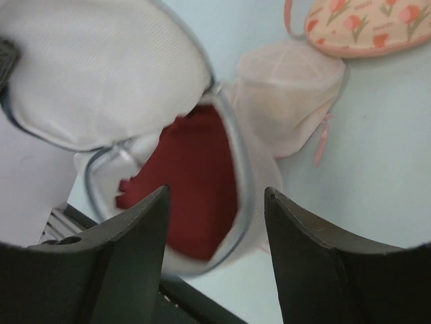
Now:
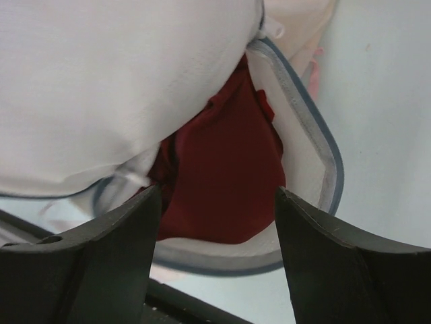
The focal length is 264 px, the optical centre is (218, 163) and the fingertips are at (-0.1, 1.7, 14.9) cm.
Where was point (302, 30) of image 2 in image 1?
[312, 101]
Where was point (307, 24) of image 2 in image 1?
[316, 97]
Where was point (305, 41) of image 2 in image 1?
[316, 108]
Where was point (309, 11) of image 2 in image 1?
[317, 88]
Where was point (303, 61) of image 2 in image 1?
[315, 121]
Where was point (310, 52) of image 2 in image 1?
[321, 116]
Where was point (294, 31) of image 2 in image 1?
[306, 101]
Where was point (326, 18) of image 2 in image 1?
[333, 94]
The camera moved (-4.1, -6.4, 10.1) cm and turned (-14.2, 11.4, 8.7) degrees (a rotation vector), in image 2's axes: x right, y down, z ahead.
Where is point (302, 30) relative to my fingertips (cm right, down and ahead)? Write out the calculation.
In image 1: (312, 101)
Lens distortion: small
With the camera's turn undone = (312, 101) rotated by (14.2, -11.4, -8.7) degrees = (246, 20)
Parallax in x = 246 − 302 = -56 px
Pixels from centre = 246 − 218 = 28 px
Depth = (focal length × move right − pixels from centre × move ahead) / parallax = (264 × (-4.1) − 28 × 10.1) / (-56) = (-1082.4 − 282.8) / (-56) = -1365.2 / (-56) = 24.4 cm
Right of the camera ≈ 7.8 cm
Down from the camera ≈ -12.5 cm
Offset = (right, down, depth) − fingertips = (7.8, -12.5, 24.4) − (-0.1, 1.7, 14.9) = (7.9, -14.2, 9.5) cm
Between the fingers? no
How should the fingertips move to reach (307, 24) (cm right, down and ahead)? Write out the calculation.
In image 1: (316, 97)
Lens distortion: small
With the camera's turn undone = (316, 97) rotated by (14.2, -11.4, -8.7) degrees = (250, 15)
Parallax in x = 250 − 307 = -57 px
Pixels from centre = 250 − 218 = 32 px
Depth = (focal length × move right − pixels from centre × move ahead) / parallax = (264 × (-4.1) − 32 × 10.1) / (-57) = (-1082.4 − 323.2) / (-57) = -1405.6 / (-57) = 24.7 cm
Right of the camera ≈ 8.4 cm
Down from the camera ≈ -13.2 cm
Offset = (right, down, depth) − fingertips = (8.4, -13.2, 24.7) − (-0.1, 1.7, 14.9) = (8.5, -14.9, 9.8) cm
Between the fingers? no
